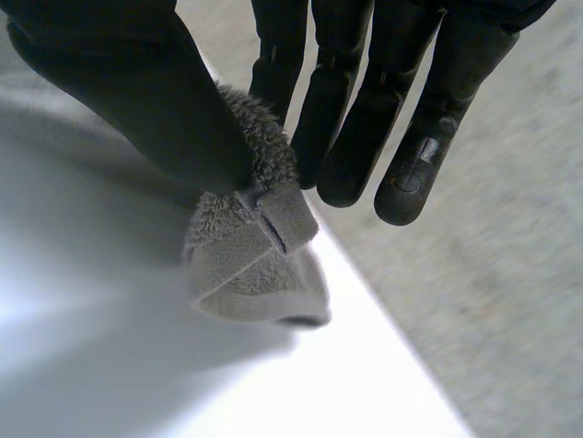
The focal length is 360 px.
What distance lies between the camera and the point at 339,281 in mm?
540

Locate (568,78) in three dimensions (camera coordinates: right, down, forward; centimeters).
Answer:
(38.3, -19.3, 49.8)

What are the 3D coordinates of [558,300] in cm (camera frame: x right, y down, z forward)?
(37.9, 11.5, 51.5)

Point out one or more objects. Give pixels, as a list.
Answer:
- towel [250, 259]
- white table [116, 366]

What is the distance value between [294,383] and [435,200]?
38.3 cm

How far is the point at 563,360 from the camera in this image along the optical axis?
0.52m

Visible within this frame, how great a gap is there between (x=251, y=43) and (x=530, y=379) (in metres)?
0.74

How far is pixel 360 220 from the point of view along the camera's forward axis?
2.079 ft

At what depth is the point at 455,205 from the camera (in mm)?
568

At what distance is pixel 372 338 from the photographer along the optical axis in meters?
0.50

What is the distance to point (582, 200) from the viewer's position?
1.633 feet

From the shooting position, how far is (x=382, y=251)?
0.62 metres

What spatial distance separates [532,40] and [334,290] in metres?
0.45

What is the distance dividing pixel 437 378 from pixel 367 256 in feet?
0.73

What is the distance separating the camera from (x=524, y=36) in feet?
1.70
